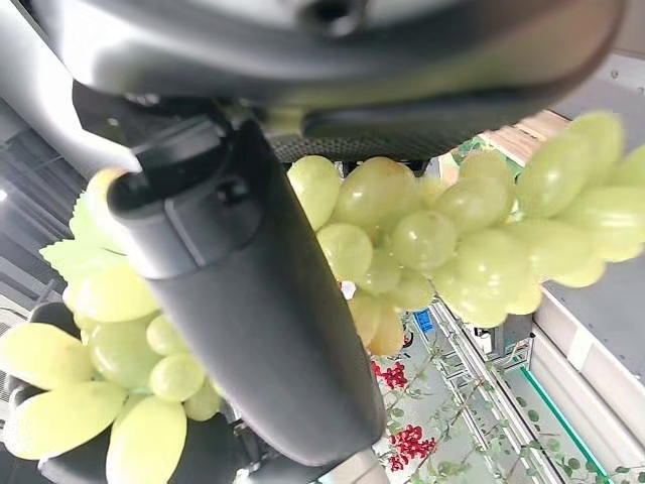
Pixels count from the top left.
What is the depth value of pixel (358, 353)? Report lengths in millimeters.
75
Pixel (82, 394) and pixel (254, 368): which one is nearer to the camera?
pixel (254, 368)
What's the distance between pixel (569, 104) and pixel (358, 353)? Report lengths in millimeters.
694
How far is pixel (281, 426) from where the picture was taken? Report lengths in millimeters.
67
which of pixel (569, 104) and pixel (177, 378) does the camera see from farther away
pixel (569, 104)
